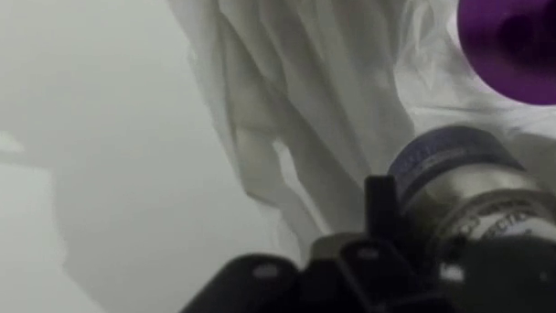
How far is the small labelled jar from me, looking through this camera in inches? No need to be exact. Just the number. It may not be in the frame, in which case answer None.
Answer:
5
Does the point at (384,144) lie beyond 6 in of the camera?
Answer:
Yep
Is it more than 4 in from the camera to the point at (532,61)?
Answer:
Yep
